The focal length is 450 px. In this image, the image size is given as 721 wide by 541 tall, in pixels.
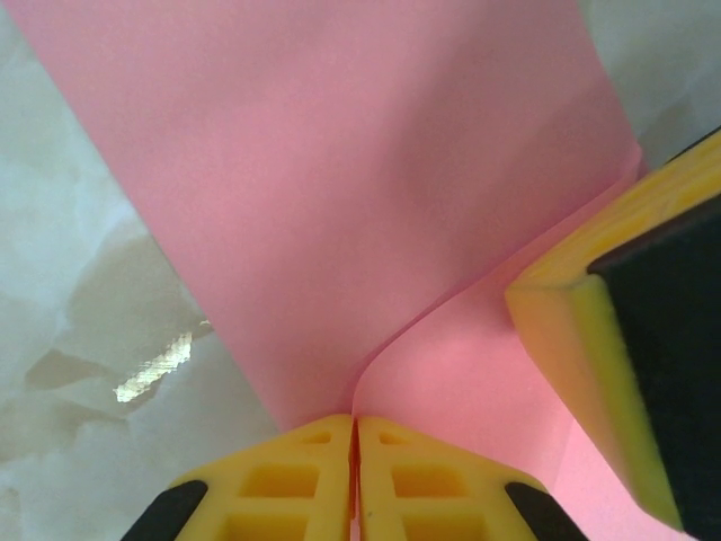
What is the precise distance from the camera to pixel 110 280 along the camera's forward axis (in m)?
0.087

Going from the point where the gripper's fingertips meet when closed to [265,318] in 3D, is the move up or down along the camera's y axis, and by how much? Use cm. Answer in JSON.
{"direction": "up", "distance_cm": 2.5}

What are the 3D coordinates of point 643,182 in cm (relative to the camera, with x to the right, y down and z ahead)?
(5.8, -1.8, 8.8)

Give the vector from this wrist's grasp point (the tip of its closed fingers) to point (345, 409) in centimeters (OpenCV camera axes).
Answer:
(-0.2, -0.6, 0.0)

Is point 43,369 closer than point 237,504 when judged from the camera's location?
No

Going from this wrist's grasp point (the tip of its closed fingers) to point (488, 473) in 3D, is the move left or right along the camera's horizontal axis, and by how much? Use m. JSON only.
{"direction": "right", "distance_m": 0.019}

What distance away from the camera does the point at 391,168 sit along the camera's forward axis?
8.9 centimetres

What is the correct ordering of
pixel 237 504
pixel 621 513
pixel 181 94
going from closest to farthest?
pixel 237 504
pixel 181 94
pixel 621 513

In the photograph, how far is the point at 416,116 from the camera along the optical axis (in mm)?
88

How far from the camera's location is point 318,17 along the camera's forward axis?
0.084m

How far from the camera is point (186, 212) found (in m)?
0.086

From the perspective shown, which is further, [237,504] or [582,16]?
[582,16]

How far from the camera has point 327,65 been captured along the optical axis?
85mm

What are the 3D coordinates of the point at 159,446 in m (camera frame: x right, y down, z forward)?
(-0.041, 0.036, 0.092)

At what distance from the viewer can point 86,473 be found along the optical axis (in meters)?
0.092

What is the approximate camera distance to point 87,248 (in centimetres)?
8.6

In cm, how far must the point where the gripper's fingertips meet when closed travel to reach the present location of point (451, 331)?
3.0

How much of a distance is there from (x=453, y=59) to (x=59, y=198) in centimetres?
8.1

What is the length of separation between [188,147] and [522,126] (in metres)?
0.066

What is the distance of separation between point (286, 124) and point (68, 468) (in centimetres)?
8.4

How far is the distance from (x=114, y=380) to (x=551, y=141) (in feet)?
0.335

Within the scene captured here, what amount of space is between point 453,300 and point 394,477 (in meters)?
0.039

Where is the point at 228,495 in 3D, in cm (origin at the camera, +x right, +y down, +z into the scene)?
(-1.7, 3.0, 6.0)

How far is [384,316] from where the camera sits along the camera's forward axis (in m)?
0.092

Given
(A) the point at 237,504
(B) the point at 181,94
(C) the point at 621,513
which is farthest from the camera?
(C) the point at 621,513

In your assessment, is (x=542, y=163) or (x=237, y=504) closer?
(x=237, y=504)
